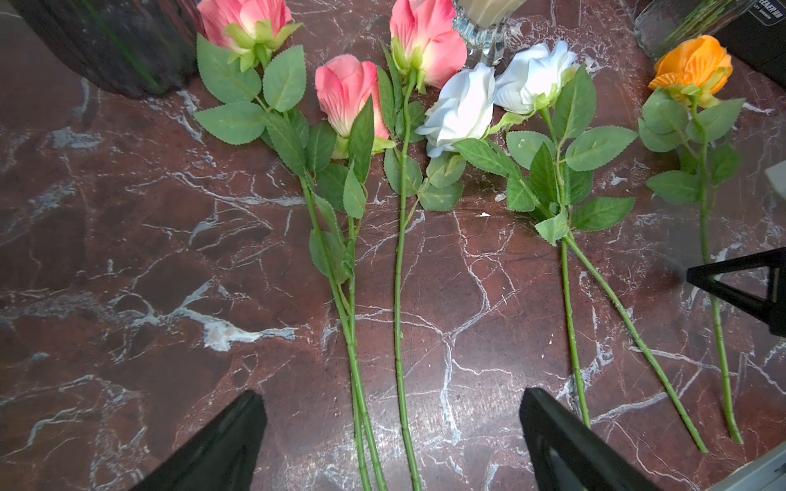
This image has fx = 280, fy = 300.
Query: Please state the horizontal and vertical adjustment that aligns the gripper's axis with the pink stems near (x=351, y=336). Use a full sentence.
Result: The sideways and vertical offset from the gripper's axis to the pink stems near (x=351, y=336) is 3.3 centimeters left and 7.1 centimeters down.
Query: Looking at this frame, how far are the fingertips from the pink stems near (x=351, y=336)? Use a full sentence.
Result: The pink stems near (x=351, y=336) is located 12.8 centimeters from the end effector's fingertips.
